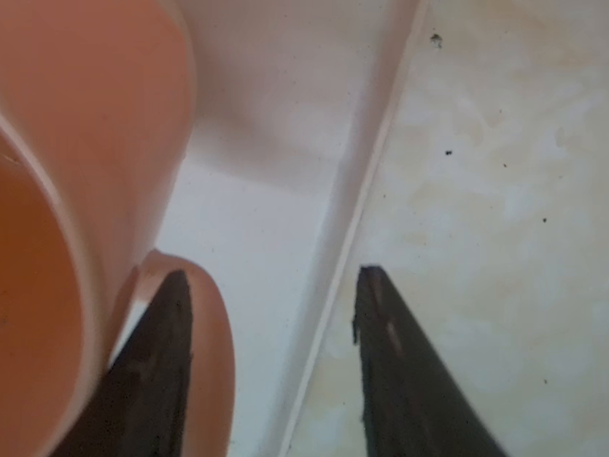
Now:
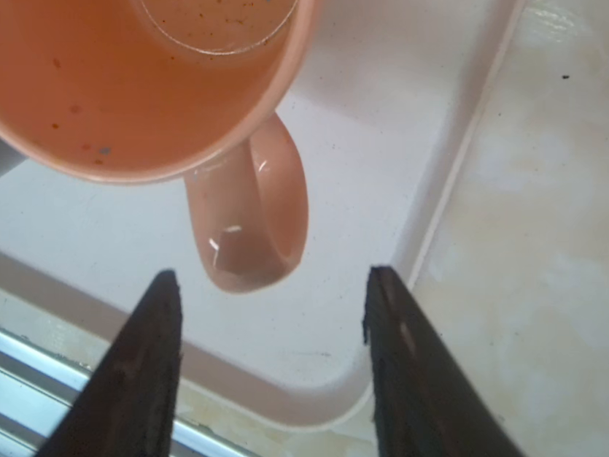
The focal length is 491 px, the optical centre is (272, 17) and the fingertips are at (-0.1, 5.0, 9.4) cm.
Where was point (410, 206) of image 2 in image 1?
[300, 300]
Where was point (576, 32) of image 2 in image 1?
[457, 107]
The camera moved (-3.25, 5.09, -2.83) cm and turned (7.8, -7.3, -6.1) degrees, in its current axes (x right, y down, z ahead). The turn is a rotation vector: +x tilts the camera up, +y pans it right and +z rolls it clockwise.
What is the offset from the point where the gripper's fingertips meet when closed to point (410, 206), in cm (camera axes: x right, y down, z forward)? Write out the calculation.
Same point in image 1: (300, 300)
Lens distortion: small
Without the rotation = (300, 300) rotated by (-7.8, 7.3, 6.1) degrees = (332, 407)
Shift in y = 407 - 206 = 201 px
Pixels from centre = 407 - 17 = 390 px
Depth = (focal length × move down - pixels from centre × move ahead) / shift = (491 × 5.09 - 390 × (-2.83)) / 201 = (2499.19 - (-1103.7)) / 201 = 3602.89 / 201 = 17.9 cm
Right of the camera ≈ 5.1 cm
Down from the camera ≈ 6.5 cm
Offset = (right, down, depth) - fingertips = (5.1, 6.5, 17.9) - (-0.1, 5.0, 9.4) = (5.2, 1.5, 8.5) cm
Is that point where the fingertips would close? no
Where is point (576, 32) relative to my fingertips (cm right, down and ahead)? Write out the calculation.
Same point in image 1: (457, 107)
Lens distortion: small
Without the rotation = (457, 107) rotated by (-7.8, 7.3, 6.1) degrees = (526, 211)
Shift in y = 211 - 32 = 179 px
Pixels from centre = 211 - 17 = 194 px
Depth = (focal length × move down - pixels from centre × move ahead) / shift = (491 × 5.09 - 194 × (-2.83)) / 179 = (2499.19 - (-549.02)) / 179 = 3048.21 / 179 = 17.0 cm
Right of the camera = (x - centre x) × depth / focal length = (576 - 272) × 17.0 / 491 = 10.5 cm
Down from the camera = (y - centre y) × depth / focal length = (32 - 17) × 17.0 / 491 = 0.5 cm
Offset = (right, down, depth) - fingertips = (10.5, 0.5, 17.0) - (-0.1, 5.0, 9.4) = (10.6, -4.5, 7.6) cm
Is that point where the fingertips would close? no
